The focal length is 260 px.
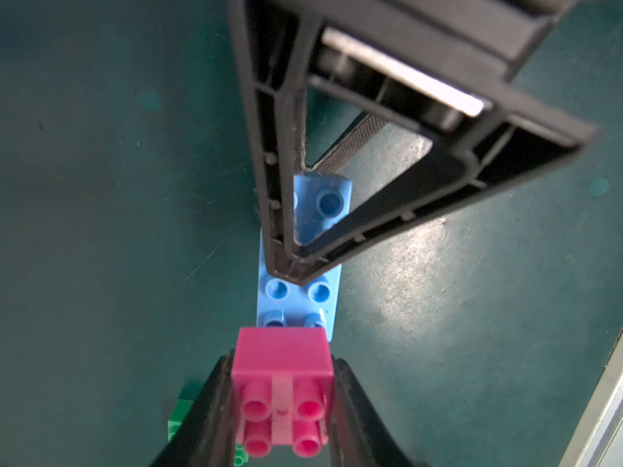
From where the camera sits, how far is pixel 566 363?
8.82 inches

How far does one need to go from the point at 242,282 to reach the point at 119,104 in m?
0.13

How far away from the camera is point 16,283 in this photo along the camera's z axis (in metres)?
0.16

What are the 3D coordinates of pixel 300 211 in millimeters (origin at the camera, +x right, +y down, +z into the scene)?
(-5, -8, 103)

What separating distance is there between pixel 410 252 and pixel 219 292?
13.4cm

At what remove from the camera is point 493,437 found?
0.796 ft

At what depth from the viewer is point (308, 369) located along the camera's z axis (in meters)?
0.08

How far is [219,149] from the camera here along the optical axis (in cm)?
15.2

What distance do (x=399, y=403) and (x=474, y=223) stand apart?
146 millimetres

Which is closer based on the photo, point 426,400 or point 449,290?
point 449,290

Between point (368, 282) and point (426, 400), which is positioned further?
point (426, 400)

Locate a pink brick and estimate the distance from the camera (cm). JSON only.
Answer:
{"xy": [282, 388], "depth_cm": 8.2}

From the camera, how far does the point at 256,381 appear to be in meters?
0.08

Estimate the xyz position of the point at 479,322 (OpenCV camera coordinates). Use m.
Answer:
(0.122, 0.061, 0.206)

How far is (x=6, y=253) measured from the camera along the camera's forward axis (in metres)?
0.16

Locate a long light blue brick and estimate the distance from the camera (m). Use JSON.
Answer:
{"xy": [297, 299], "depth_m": 0.111}

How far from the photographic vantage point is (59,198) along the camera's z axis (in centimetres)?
15.1

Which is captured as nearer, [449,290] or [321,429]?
[321,429]
